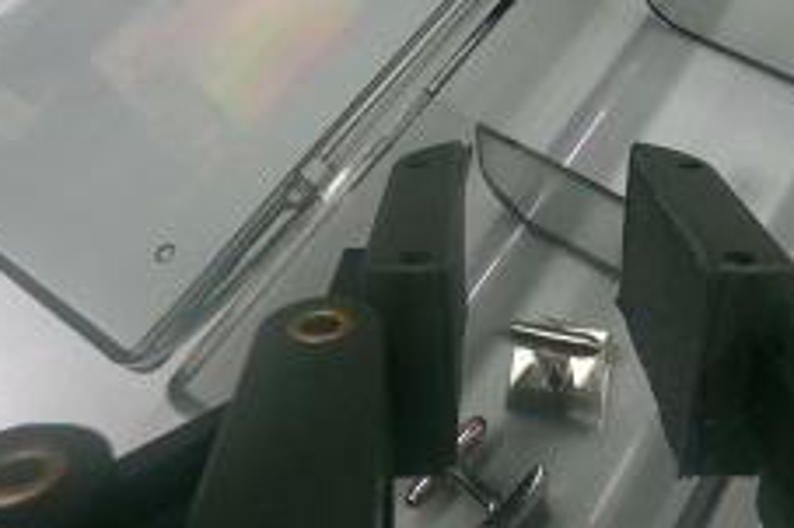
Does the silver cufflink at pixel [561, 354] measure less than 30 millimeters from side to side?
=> Yes
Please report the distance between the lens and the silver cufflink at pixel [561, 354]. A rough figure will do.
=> 5 inches
